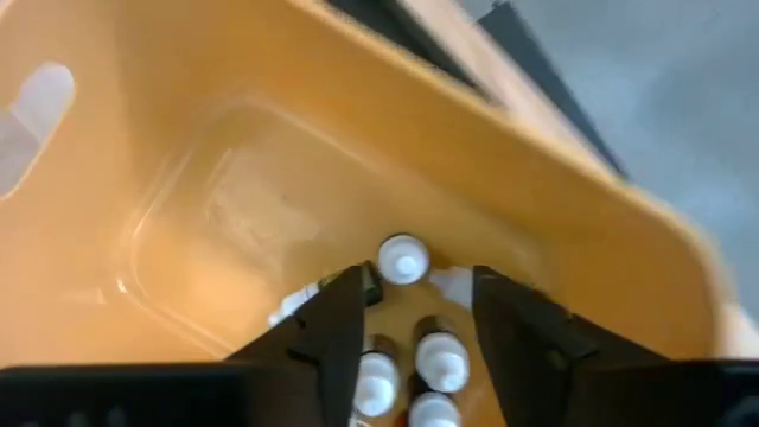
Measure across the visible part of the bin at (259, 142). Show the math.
Actual size: about 17.9 cm
Edge pixels: (17, 182), (625, 182)
Size in the image = 625 - 17 = 608 px
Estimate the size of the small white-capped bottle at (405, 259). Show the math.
Actual size: about 1.8 cm
Edge pixels: (377, 259), (428, 259)
Size in the image = 428 - 377 = 51 px
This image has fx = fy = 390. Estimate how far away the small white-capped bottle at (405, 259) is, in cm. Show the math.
Depth = focal length * actual size / size in the image = 390 * 1.8 / 51 = 13.8 cm
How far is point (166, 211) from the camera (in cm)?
17.1
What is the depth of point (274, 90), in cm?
16.3
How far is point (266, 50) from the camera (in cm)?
13.1
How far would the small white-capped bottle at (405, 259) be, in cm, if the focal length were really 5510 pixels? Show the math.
Depth = focal length * actual size / size in the image = 5510 * 1.8 / 51 = 194.5 cm
